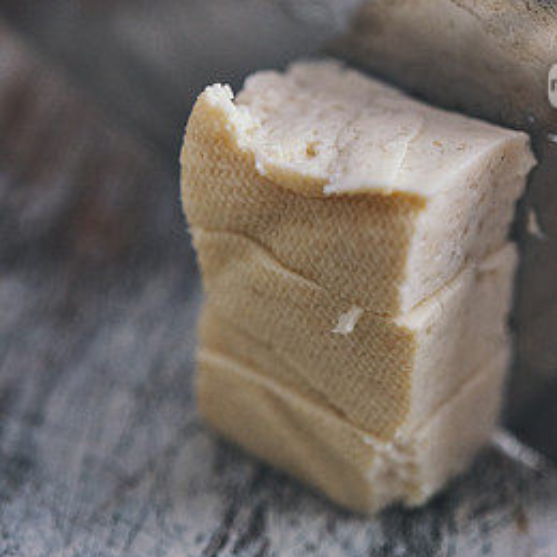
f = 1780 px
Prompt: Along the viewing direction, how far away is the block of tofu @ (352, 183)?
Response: The camera is 0.221 meters from the block of tofu @ (352, 183).

